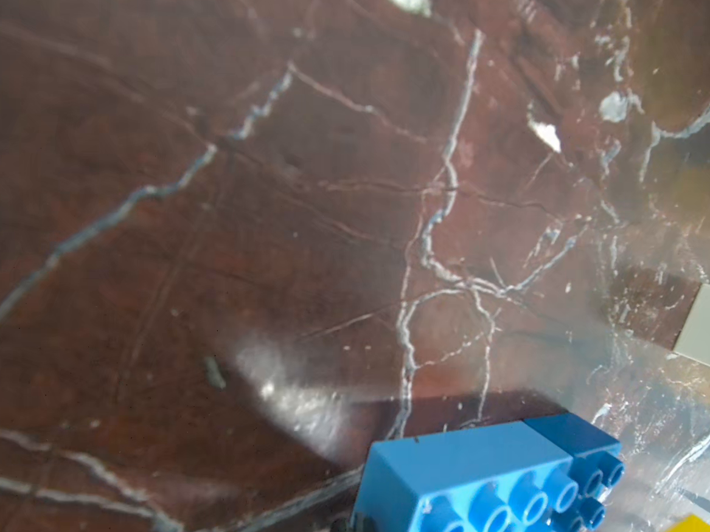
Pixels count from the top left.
Q: Work out how far pixel (241, 75) is from the camera's viewpoint. Write numbers in words.
A: six centimetres
Q: Determine the distance from pixel (257, 493) to pixel (132, 320). Write numbers in words.
A: four centimetres
Q: In this image, which is closer: pixel (132, 320) or pixel (581, 377)?
A: pixel (132, 320)
Q: Tell me the distance between pixel (6, 320) and pixel (336, 264). Write numbers in words.
A: five centimetres
Q: please estimate depth for pixel (257, 493)
Write numbers in words.
A: eight centimetres
